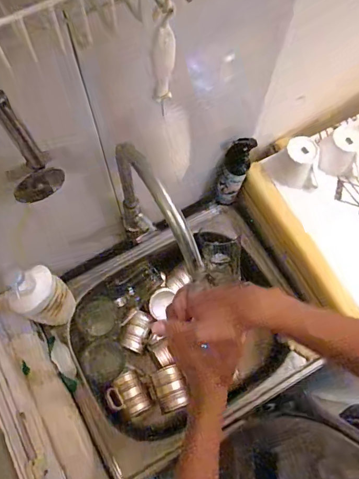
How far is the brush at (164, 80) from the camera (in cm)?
45.6
